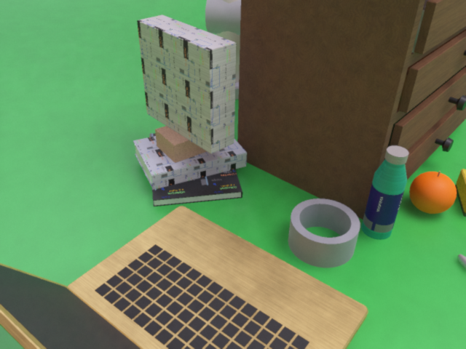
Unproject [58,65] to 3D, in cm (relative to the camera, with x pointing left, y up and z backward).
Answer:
(49.3, 30.8, -125.0)

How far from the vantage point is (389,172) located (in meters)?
0.629

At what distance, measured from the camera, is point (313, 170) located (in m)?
0.757

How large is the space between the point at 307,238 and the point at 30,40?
1.214m

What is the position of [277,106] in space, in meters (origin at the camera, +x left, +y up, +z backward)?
(-0.076, 0.115, -0.749)

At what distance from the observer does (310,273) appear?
63.5cm

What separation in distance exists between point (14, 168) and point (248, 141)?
1.464 feet

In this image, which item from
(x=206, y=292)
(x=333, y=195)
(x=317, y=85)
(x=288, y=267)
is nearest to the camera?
(x=206, y=292)

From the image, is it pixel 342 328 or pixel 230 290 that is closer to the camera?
pixel 342 328

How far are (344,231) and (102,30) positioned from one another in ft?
3.873

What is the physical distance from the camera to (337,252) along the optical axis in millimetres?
627

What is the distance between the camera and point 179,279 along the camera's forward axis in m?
0.606

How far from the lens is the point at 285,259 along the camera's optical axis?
0.655 m

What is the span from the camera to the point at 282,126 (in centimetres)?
76.0

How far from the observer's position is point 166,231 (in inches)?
26.90

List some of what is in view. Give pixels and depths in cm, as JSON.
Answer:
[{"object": "bottle", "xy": [386, 194], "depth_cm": 64.3}]

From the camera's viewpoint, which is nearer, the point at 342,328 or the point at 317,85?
the point at 342,328

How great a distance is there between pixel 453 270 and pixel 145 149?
0.544 metres
